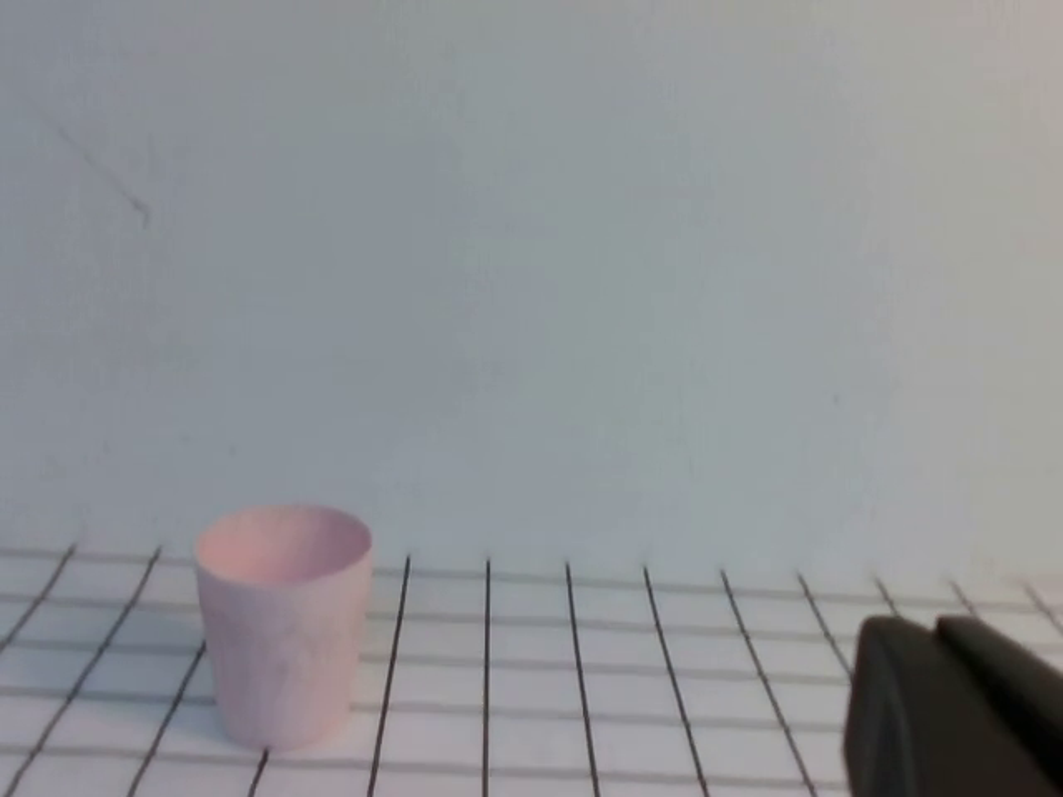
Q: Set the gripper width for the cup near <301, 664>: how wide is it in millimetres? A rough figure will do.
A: Something like 59 millimetres.
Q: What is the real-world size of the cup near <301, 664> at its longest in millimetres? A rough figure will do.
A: Best guess, 98 millimetres.
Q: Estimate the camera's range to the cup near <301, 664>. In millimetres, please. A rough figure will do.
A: It's roughly 387 millimetres from the lens.
